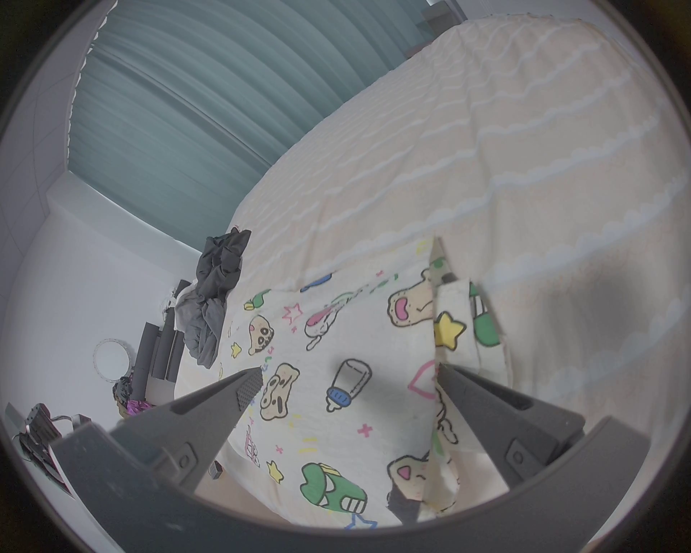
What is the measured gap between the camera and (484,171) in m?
0.140

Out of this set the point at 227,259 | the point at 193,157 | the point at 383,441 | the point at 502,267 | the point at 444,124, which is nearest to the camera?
the point at 383,441

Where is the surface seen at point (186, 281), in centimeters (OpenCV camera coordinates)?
(-193.4, 5.7, 186.6)

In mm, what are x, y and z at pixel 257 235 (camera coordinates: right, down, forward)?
(-268, -124, 532)

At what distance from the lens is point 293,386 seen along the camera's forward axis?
0.437ft

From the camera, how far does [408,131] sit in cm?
25.6

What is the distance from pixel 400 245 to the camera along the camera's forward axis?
0.176 meters

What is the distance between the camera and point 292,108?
1.022 m

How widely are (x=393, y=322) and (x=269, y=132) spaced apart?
1642mm

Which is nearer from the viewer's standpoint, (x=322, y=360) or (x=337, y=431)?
(x=337, y=431)

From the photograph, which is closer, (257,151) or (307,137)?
(307,137)

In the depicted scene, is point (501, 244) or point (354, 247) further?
point (354, 247)

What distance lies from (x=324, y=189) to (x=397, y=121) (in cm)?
20.6

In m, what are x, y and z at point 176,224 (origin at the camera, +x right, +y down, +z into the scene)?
(-1.964, -0.605, 1.678)

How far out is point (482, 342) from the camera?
0.262ft

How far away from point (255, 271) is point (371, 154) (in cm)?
34.3

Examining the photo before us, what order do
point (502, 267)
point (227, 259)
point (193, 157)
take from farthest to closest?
point (193, 157) > point (227, 259) > point (502, 267)

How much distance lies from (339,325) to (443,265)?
0.092 m

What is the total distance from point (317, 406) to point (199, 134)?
1.885 metres

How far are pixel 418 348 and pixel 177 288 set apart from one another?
2.616 metres

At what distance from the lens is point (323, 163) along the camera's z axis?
437 mm

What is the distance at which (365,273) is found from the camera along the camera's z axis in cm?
16.0

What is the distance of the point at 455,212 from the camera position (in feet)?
0.492
